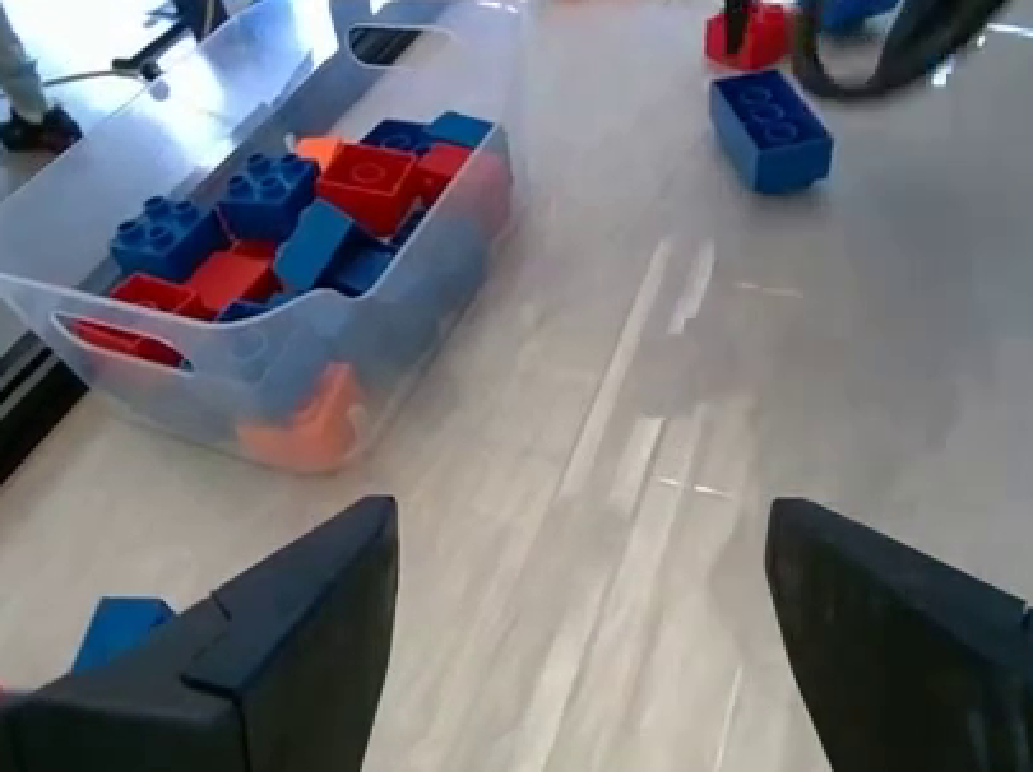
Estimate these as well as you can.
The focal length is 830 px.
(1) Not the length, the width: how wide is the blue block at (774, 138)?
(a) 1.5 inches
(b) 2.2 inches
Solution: (a) 1.5 inches
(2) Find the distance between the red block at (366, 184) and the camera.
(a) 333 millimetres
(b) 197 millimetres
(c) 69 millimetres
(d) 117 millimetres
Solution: (a) 333 millimetres
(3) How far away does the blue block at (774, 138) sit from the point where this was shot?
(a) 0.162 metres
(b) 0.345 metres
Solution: (b) 0.345 metres
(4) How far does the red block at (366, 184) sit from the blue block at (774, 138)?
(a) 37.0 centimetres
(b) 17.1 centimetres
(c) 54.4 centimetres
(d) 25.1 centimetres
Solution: (b) 17.1 centimetres
